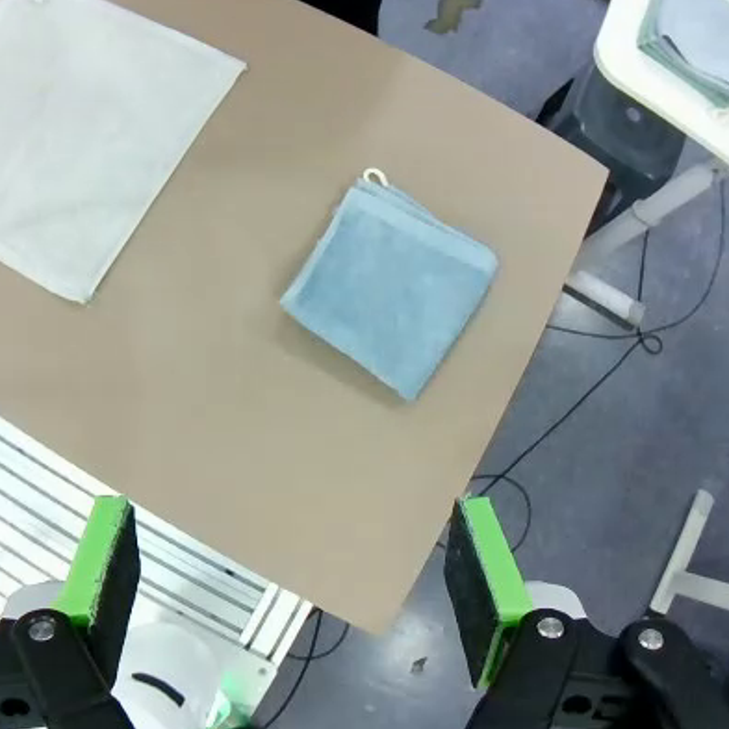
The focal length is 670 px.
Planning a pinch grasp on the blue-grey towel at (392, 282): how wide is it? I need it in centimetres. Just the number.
17.2

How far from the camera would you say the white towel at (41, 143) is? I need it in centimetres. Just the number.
72.4

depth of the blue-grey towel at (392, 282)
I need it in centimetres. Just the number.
68.9

